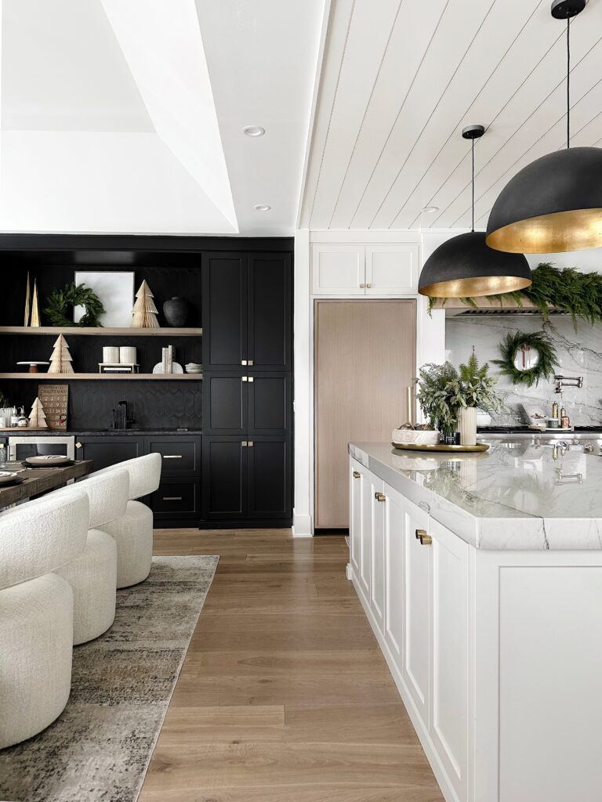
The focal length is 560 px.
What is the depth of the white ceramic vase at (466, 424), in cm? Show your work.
Endpoints: (467, 407), (467, 446)
Actual span ≈ 19.1 cm
Span in the image = 446 - 407 = 39 px
Depth = focal length · actual span / span in the image = 560 · 19.1 / 39 = 274.3 cm
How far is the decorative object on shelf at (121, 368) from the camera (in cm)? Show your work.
Endpoints: (99, 368), (139, 369)
Actual span ≈ 36.3 cm
Span in the image = √((139 - 99)² + (369 - 368)²) = 40 px
Depth = focal length · actual span / span in the image = 560 · 36.3 / 40 = 508.2 cm
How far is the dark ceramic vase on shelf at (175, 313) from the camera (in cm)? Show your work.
Endpoints: (175, 296), (175, 327)
Actual span ≈ 28.4 cm
Span in the image = 327 - 296 = 31 px
Depth = focal length · actual span / span in the image = 560 · 28.4 / 31 = 513.0 cm
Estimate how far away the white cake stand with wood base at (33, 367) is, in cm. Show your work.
Endpoints: (16, 365), (49, 365)
Actual span ≈ 29.7 cm
Span in the image = 49 - 16 = 33 px
Depth = focal length · actual span / span in the image = 560 · 29.7 / 33 = 504.0 cm
